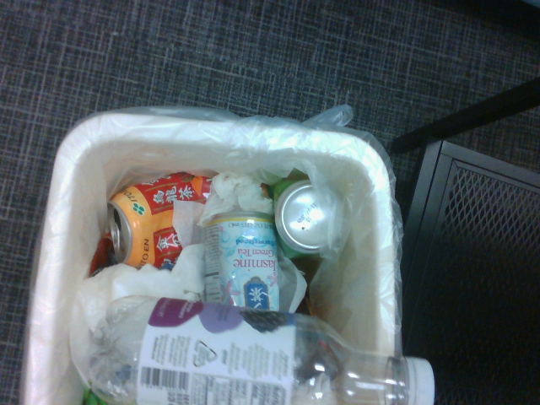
Looking at the white trash bin at [63, 169] and the spot at pixel [494, 51], what sits nearer the lens is the white trash bin at [63, 169].
The spot at pixel [511, 208] appears at a camera distance of 0.674 m.
Of the two, the spot at pixel [503, 153] and the spot at pixel [427, 174], the farther is the spot at pixel [503, 153].
Looking through the camera, the spot at pixel [423, 101] is about 0.813 m away.
From the look of it, the spot at pixel [380, 51] is 0.809 m from the camera.
The depth at the spot at pixel [17, 170] is 0.748 m.
